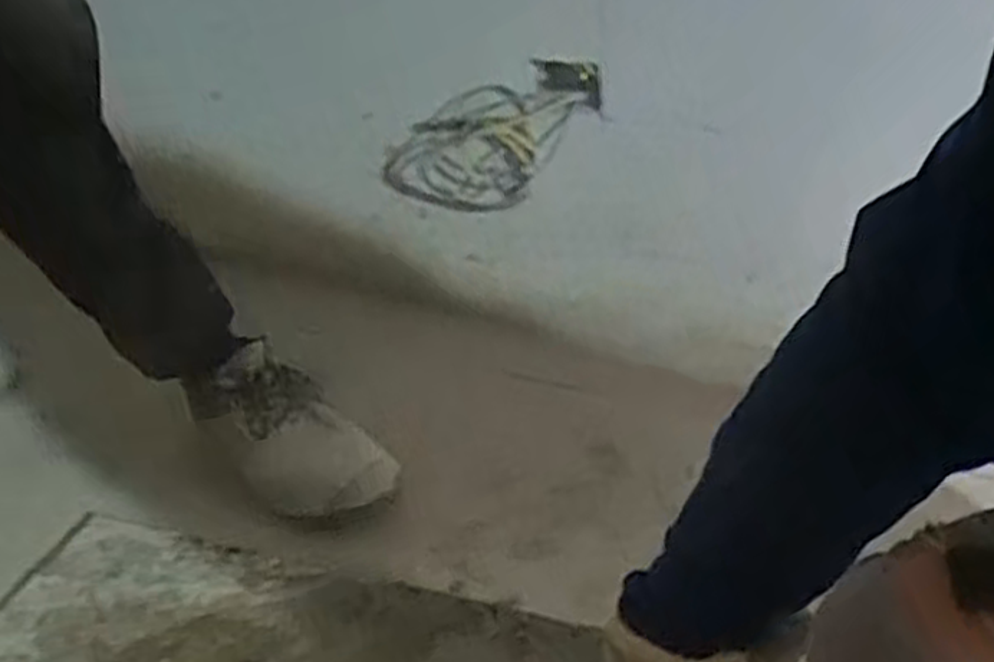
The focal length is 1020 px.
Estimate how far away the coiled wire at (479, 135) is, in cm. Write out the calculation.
Edge pixels: (384, 184), (601, 75)
True size ≈ 26.1 cm
Size in pixels = √((601 − 384)² + (184 − 75)²) = 243 px
Distance from the camera = focal length × true size ÷ size in pixels = 1020 × 26.1 ÷ 243 = 109.6 cm
